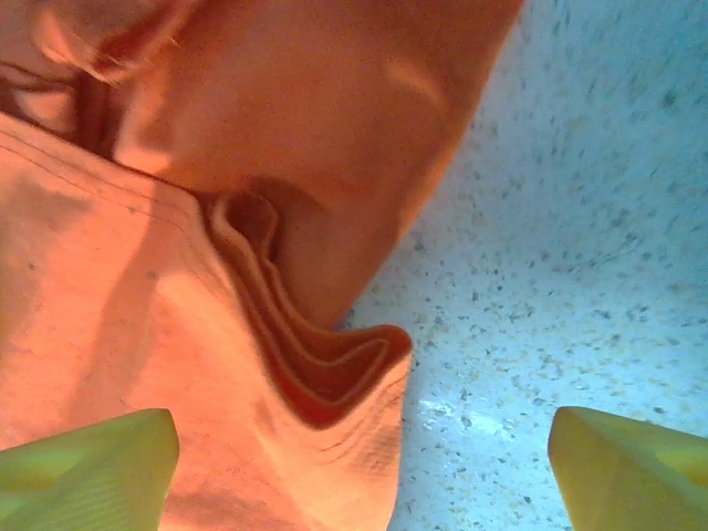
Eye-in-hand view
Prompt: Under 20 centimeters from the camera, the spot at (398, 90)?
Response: yes

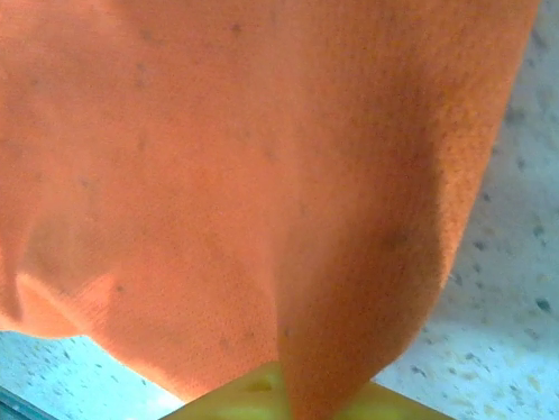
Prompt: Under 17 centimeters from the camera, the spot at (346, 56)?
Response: yes

